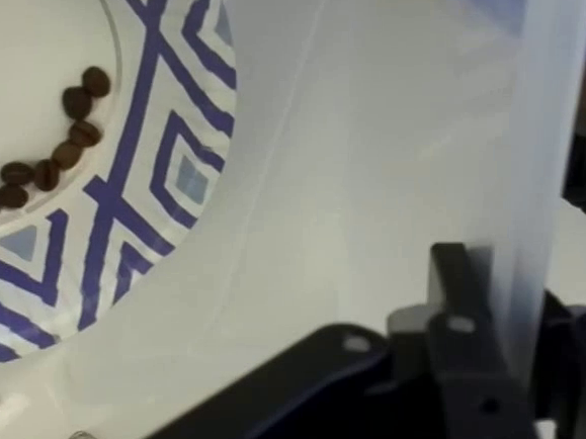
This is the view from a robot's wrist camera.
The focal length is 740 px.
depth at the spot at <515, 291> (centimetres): 13.9
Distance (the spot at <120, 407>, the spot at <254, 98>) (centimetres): 13.7
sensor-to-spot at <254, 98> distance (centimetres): 27.4
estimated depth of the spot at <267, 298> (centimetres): 32.5
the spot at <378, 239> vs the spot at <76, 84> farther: spot at <378, 239>
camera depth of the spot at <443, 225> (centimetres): 36.9
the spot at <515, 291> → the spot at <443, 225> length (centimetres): 23.2
